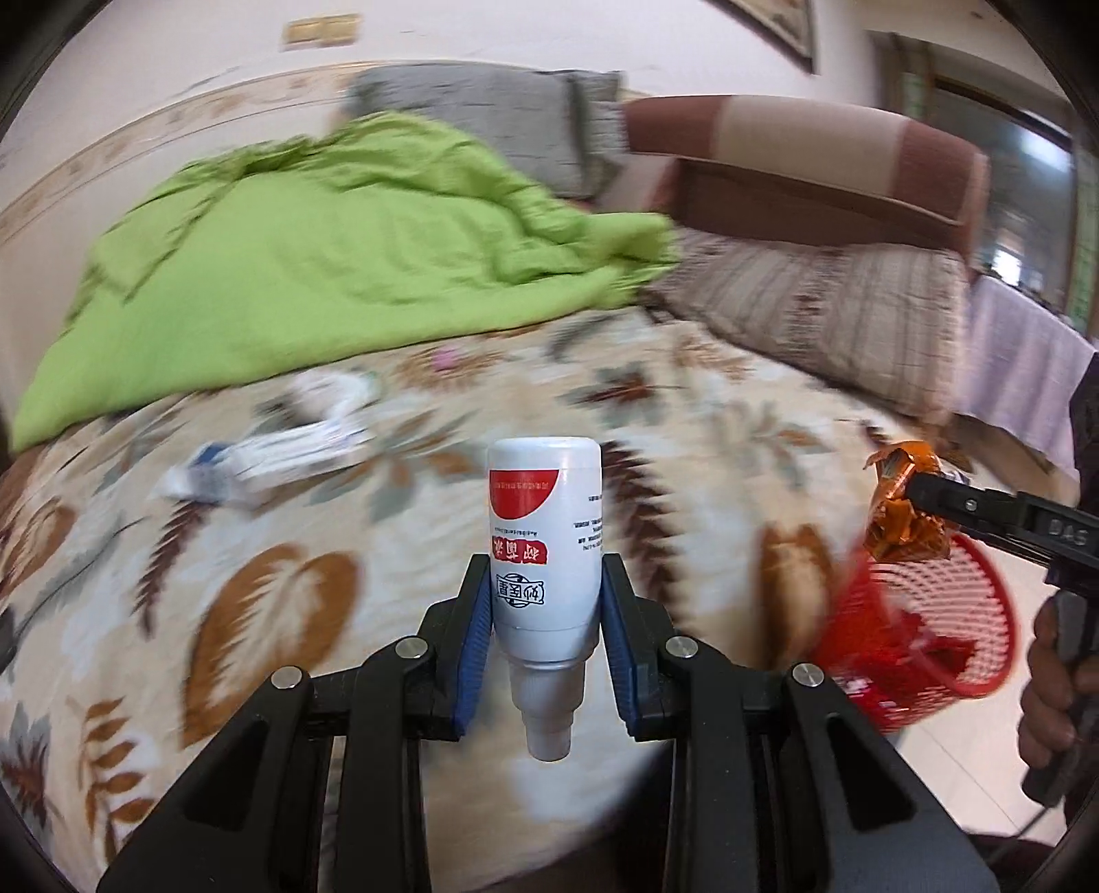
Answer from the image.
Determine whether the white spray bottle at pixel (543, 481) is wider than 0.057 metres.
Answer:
no
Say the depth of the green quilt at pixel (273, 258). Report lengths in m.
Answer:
0.499 metres
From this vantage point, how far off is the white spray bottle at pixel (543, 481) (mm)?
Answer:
97 millimetres
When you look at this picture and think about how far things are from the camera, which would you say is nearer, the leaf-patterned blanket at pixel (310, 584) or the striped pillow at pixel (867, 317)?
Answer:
the leaf-patterned blanket
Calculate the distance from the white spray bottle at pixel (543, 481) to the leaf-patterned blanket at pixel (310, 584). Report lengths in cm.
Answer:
22.0 centimetres
